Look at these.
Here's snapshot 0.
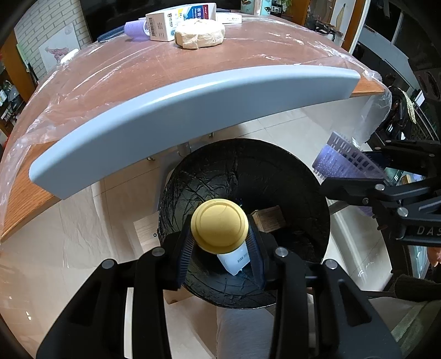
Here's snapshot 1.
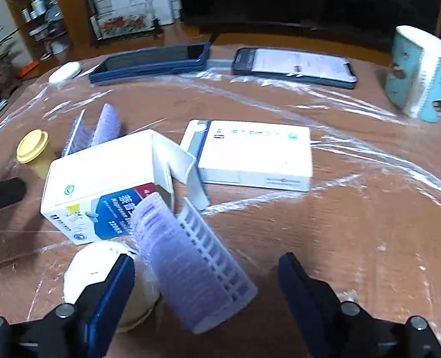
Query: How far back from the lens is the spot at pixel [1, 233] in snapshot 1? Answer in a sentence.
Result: The camera sees the spot at pixel [1, 233] in snapshot 1 at a depth of 6.8 inches.
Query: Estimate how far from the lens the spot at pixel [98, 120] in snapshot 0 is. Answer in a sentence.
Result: The spot at pixel [98, 120] in snapshot 0 has a depth from the camera of 2.5 inches.
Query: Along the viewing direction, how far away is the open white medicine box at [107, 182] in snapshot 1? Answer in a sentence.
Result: The open white medicine box at [107, 182] in snapshot 1 appears at a camera distance of 5.3 inches.
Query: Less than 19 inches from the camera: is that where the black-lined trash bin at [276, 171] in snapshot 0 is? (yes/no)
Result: yes
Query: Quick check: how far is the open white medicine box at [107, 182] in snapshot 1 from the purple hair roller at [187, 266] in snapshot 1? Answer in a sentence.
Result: Measured point to point, the open white medicine box at [107, 182] in snapshot 1 and the purple hair roller at [187, 266] in snapshot 1 are 2.6 inches apart.
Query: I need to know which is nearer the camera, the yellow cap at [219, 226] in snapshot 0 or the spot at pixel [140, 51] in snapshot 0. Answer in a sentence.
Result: Comparing the yellow cap at [219, 226] in snapshot 0 and the spot at pixel [140, 51] in snapshot 0, the smaller distance from the camera belongs to the yellow cap at [219, 226] in snapshot 0.
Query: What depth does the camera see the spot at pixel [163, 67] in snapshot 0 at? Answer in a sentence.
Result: By my estimate, the spot at pixel [163, 67] in snapshot 0 is 4.6 inches from the camera.
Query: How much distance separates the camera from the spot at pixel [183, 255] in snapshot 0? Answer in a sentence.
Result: The spot at pixel [183, 255] in snapshot 0 appears at a camera distance of 3.1 inches.
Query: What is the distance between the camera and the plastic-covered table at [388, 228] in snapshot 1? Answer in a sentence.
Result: The range from the camera to the plastic-covered table at [388, 228] in snapshot 1 is 5.7 inches.
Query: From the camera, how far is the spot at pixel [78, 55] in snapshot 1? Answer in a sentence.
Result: The range from the camera to the spot at pixel [78, 55] in snapshot 1 is 51.0 inches.
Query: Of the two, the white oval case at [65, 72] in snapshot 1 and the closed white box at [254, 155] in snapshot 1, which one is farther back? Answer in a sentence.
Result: Between the white oval case at [65, 72] in snapshot 1 and the closed white box at [254, 155] in snapshot 1, the one lying at greater depth is the white oval case.
